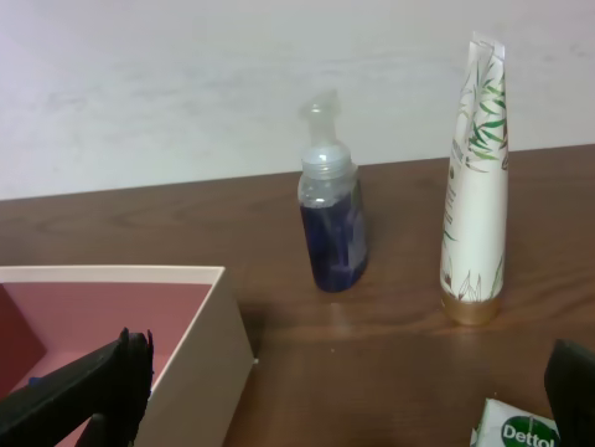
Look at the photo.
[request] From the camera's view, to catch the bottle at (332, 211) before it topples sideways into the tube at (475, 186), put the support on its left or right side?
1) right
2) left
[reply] 1
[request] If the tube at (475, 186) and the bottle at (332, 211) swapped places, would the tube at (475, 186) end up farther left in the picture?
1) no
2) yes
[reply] 2
